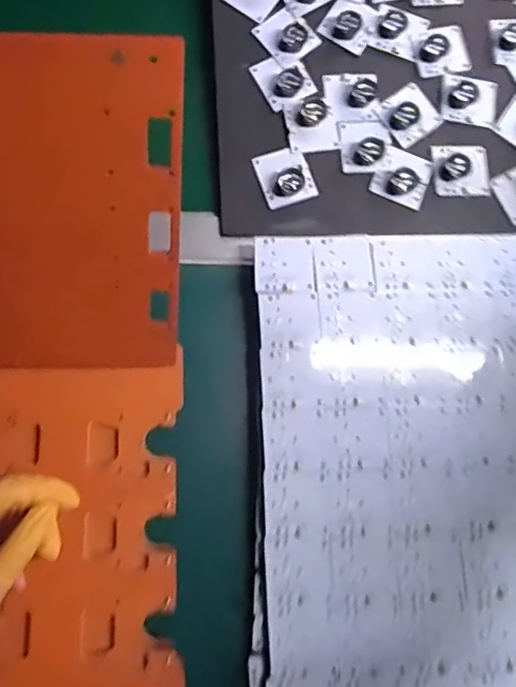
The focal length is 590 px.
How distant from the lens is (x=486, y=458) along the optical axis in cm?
47.6

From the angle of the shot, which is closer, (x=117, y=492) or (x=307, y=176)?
(x=117, y=492)

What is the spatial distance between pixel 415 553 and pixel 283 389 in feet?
0.475

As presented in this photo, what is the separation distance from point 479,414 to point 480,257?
12.4 cm

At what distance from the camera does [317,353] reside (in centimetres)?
47.1

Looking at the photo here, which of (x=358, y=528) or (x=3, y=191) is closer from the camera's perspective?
(x=3, y=191)

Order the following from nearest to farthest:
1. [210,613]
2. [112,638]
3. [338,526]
[112,638] → [338,526] → [210,613]

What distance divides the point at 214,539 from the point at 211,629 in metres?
0.071

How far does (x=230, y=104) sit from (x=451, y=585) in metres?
0.407

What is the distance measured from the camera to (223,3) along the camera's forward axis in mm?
494

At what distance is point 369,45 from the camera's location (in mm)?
512

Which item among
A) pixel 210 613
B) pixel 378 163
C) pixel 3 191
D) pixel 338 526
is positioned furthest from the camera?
pixel 210 613

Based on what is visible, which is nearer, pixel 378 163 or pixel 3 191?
pixel 3 191

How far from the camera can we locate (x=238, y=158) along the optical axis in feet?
1.617

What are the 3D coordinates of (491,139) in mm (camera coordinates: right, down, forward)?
(212, -188, 543)

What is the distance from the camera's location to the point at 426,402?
477 millimetres

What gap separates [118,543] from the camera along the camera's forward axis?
425 mm

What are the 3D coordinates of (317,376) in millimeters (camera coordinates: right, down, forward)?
(44, 23, 471)

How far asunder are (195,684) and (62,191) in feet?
1.464

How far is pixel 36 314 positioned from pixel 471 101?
0.410 meters

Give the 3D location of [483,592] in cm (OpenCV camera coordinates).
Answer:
(15.5, 17.0, 47.0)

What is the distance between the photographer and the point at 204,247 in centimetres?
49.3

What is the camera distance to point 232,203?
1.610 feet
